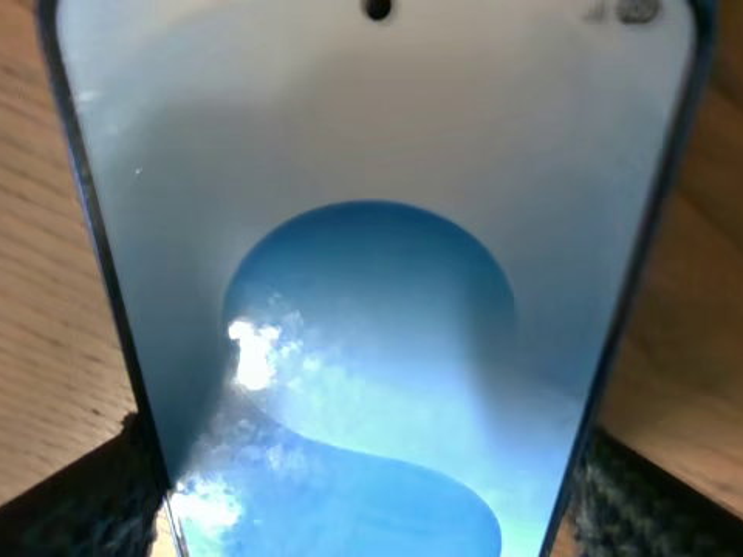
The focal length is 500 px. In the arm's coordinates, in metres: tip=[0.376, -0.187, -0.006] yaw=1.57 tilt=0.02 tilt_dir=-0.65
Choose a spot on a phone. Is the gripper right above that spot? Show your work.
Phone: pixel (373, 167)
Spot straight below the gripper: (363, 457)
Offset right in the image ≈ 0.001 m
Offset up in the image ≈ 0.056 m
Image right, in the arm's axes = (cos(yaw), sin(yaw)) = (cos(1.57), sin(1.57)) = (0.001, 1.000)
Image up, in the arm's axes = (-sin(yaw), cos(yaw)) = (-1.000, 0.001)
Move = offset right × image right + offset up × image up = 0.001 × (0.001, 1.000) + 0.056 × (-1.000, 0.001) = (-0.056, 0.001) m
Target = tip + move = (0.376, -0.187) + (-0.056, 0.001) = (0.320, -0.186) m
Distance to move = √((-0.056)² + 0.001²) = 0.056 m
Lined up (within 0.02 m)? 0.056 ≥ 0.02, so no
